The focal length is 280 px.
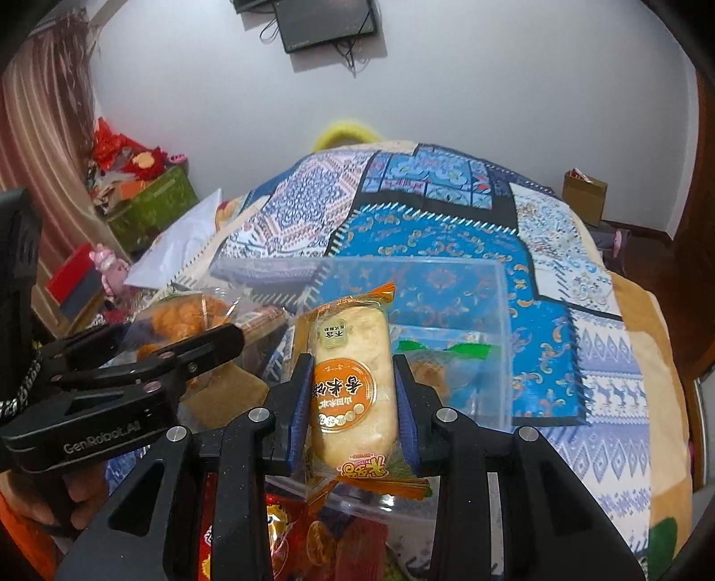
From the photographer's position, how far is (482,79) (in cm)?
77.1

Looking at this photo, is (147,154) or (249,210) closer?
(249,210)

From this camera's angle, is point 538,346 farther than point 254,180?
No

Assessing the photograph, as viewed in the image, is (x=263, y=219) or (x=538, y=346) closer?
(x=538, y=346)

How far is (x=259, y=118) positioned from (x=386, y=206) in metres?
1.159

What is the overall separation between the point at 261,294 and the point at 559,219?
42.3 cm

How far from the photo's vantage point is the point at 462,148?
40.67 inches

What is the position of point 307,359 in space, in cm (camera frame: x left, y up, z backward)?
(1.6, -2.5, -10.6)

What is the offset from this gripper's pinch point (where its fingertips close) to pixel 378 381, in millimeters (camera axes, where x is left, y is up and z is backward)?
(-9, 6, 33)

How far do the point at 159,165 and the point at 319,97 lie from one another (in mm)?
967

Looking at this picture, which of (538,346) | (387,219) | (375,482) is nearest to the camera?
(375,482)

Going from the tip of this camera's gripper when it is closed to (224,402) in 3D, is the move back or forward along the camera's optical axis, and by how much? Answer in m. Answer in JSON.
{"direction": "forward", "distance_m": 0.045}

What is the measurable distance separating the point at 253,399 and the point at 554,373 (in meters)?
0.223

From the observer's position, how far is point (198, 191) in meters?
1.450

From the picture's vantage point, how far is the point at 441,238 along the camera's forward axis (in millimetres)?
289

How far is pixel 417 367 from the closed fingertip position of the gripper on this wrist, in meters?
0.050

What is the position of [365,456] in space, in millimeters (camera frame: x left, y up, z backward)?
(-5, -54, -82)

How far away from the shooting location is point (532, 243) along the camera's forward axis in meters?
0.267

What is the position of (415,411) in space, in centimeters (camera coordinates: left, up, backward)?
(-2.0, -3.5, -7.7)

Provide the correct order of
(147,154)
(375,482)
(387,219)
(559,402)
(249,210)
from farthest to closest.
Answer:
(147,154)
(249,210)
(387,219)
(559,402)
(375,482)

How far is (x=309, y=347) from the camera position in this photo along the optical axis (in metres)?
0.120

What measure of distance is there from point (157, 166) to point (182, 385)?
64.88 inches

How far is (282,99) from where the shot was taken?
101.1 cm

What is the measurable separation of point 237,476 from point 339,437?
0.043 m

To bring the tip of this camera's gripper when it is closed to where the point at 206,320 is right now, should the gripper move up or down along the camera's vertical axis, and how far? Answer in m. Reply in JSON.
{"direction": "up", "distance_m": 0.023}

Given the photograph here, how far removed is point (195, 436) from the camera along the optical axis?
0.068 metres

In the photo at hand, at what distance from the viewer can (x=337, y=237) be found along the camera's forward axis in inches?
12.89
